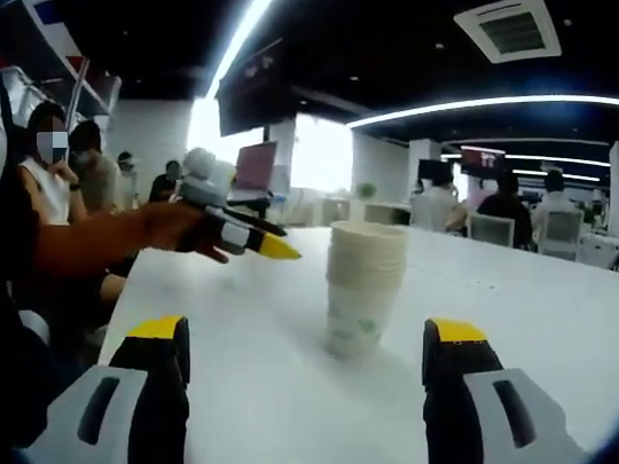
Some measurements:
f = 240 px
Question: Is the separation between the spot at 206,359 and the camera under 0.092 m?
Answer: Nope.

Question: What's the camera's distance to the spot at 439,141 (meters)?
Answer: About 6.21 m.

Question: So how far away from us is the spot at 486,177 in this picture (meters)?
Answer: About 2.44 m.

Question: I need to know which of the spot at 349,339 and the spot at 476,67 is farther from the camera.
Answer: The spot at 476,67.

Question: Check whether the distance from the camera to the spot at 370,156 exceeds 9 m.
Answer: Nope.

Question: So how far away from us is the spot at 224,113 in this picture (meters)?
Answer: About 1.13 m.

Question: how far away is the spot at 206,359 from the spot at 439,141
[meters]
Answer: About 7.75 m.

